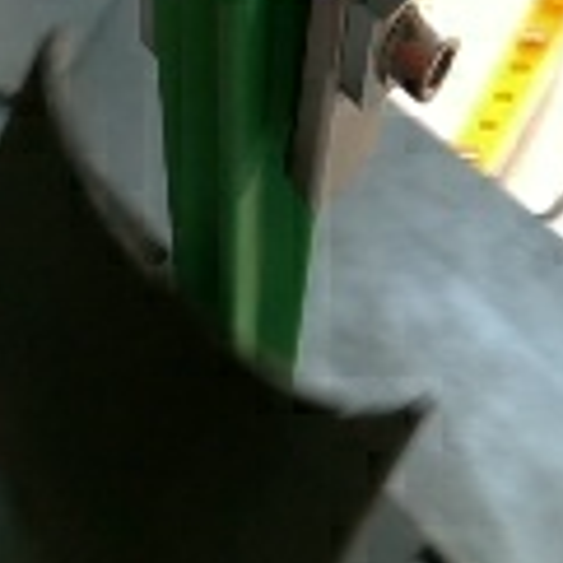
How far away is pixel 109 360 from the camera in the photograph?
16.6cm

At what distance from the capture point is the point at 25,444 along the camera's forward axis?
0.570 ft

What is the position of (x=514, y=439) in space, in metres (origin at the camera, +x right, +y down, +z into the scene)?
(0.118, 0.060, 0.390)

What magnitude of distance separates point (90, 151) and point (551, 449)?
0.985 ft

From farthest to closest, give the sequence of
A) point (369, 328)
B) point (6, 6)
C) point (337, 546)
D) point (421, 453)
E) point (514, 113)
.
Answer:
point (514, 113), point (6, 6), point (369, 328), point (421, 453), point (337, 546)

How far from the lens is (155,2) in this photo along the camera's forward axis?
12.3 centimetres

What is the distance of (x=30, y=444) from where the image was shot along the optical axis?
173mm

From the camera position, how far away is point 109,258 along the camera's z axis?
16.9cm

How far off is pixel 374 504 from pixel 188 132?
0.06 metres

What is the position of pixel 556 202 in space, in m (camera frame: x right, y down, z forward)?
(0.206, -0.046, 0.572)

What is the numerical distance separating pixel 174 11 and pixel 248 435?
6.5cm

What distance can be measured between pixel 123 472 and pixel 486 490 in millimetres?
255

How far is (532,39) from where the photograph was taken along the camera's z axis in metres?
0.56

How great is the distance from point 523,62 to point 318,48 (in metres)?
0.49

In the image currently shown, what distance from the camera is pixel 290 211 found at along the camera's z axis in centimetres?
14.6

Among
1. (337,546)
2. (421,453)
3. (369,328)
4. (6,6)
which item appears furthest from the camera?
(6,6)

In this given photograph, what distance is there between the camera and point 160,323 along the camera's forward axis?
16.1 cm

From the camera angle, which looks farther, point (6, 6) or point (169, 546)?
point (6, 6)

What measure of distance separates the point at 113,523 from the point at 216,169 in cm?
6.6

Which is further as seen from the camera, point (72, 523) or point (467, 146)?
point (467, 146)

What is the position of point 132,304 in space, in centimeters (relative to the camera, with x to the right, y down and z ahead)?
(-3.4, 0.4, 16.5)

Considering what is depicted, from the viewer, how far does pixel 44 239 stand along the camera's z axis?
0.581 feet

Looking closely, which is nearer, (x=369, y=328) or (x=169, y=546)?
(x=169, y=546)
